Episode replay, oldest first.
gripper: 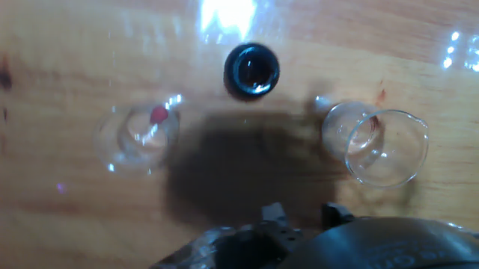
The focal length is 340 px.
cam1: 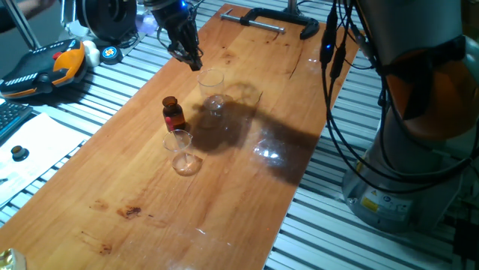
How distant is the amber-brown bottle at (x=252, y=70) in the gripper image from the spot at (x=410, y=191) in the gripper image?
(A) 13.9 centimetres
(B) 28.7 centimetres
(B)
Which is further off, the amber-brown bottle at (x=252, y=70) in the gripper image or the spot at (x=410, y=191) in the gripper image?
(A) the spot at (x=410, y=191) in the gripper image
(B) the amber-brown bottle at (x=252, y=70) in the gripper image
(A)
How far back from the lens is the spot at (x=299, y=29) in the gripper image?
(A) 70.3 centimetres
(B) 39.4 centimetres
(B)
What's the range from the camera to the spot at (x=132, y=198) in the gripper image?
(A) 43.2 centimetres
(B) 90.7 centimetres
(A)
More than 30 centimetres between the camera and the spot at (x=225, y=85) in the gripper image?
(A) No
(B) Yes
(B)
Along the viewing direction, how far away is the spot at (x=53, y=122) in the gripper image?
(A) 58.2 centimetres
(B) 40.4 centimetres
(B)
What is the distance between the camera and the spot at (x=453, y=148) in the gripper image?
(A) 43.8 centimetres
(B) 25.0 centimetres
(A)
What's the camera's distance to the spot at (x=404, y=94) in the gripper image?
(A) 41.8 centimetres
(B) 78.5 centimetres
(A)
